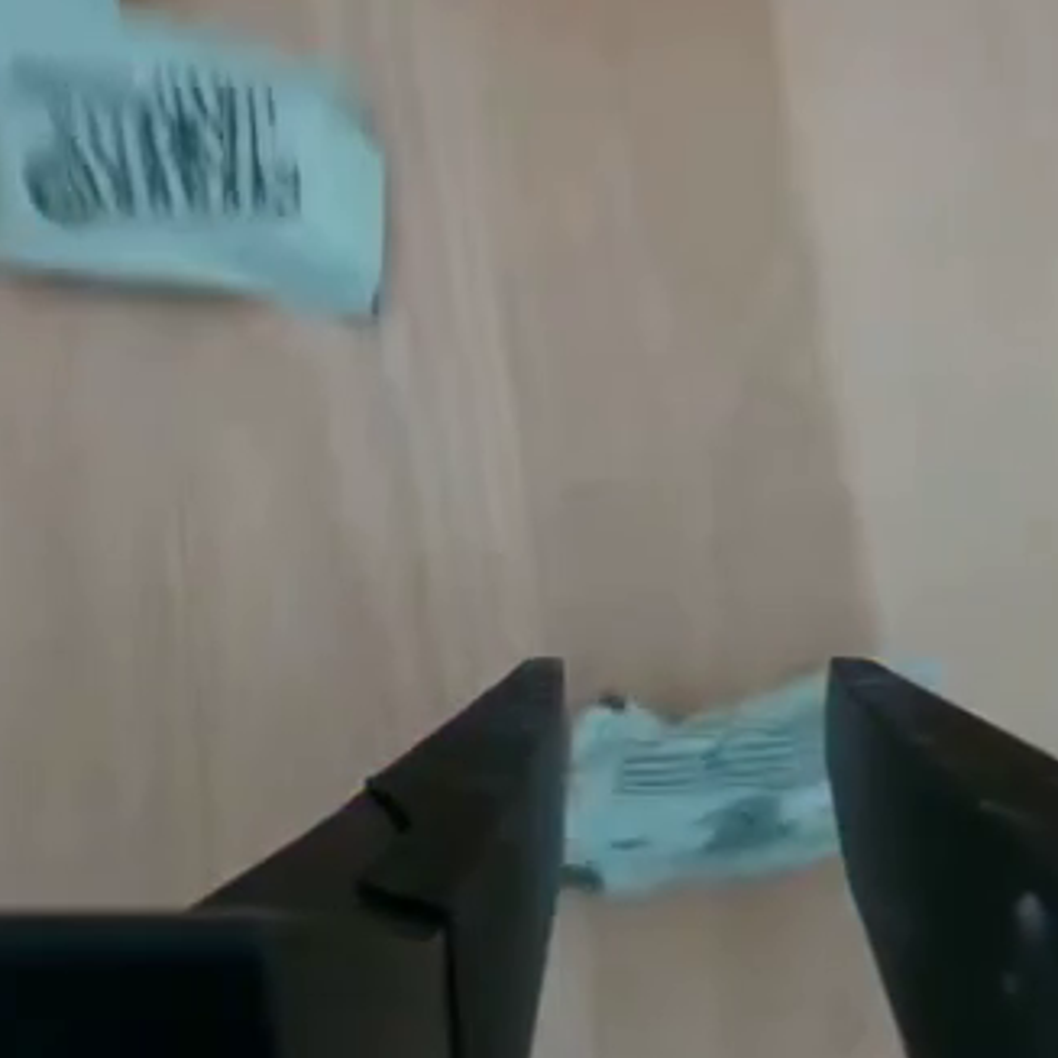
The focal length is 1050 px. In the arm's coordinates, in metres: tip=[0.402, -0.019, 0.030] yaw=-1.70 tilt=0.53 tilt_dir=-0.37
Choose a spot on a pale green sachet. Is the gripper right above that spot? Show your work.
Pale green sachet: at (179, 163)
Spot straight below the gripper: (632, 693)
Offset right in the image ≈ -0.061 m
Offset up in the image ≈ 0.069 m
Image right, in the arm's axes = (cos(yaw), sin(yaw)) = (cos(-1.70), sin(-1.70)) = (-0.129, -0.992)
Image up, in the arm's axes = (-sin(yaw), cos(yaw)) = (0.992, -0.129)
Move = offset right × image right + offset up × image up = -0.061 × (-0.129, -0.992) + 0.069 × (0.992, -0.129) = (0.076, 0.052) m
Target = tip + move = (0.402, -0.019) + (0.076, 0.052) = (0.478, 0.033) m
Length of the move = √(0.076² + 0.052²) = 0.092 m
Lined up (within 0.02 m)? 0.092 ≥ 0.02, so no
